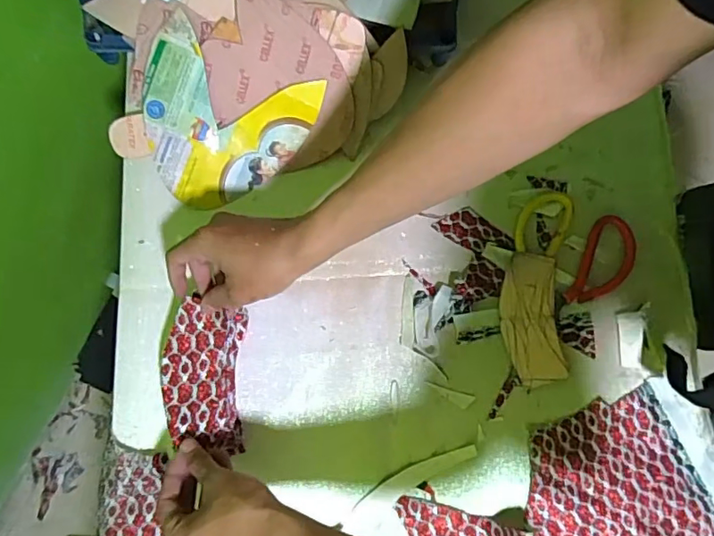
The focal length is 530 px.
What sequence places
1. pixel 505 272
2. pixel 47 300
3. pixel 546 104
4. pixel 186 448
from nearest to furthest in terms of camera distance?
1. pixel 546 104
2. pixel 186 448
3. pixel 505 272
4. pixel 47 300

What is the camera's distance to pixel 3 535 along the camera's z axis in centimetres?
115.1

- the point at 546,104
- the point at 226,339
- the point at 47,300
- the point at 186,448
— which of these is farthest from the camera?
the point at 47,300

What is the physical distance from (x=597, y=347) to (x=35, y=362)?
1156 millimetres

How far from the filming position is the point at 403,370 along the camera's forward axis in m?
0.537

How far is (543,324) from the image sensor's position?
0.540 metres

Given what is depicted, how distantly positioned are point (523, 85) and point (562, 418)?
357 mm

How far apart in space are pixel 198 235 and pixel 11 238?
828mm

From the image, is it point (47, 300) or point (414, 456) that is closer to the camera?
point (414, 456)

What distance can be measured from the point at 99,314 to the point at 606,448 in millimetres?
1070

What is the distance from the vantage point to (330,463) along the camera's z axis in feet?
1.702

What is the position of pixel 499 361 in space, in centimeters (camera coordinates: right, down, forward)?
(14.7, 9.6, 54.3)

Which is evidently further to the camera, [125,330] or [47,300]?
[47,300]

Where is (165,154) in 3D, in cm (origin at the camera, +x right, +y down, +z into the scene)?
(-19.3, -11.4, 53.1)

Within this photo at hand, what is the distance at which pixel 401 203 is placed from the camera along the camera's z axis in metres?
0.383

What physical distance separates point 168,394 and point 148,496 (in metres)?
0.106

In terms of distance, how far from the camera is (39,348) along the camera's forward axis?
3.828 feet

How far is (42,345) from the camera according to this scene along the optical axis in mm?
1166

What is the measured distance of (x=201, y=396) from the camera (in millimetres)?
490

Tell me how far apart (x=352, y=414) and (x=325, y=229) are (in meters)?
0.215

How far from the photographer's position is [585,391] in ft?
1.778

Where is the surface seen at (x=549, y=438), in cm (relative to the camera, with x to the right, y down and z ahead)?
(19.3, 17.1, 52.9)

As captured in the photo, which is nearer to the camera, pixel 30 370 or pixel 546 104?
pixel 546 104
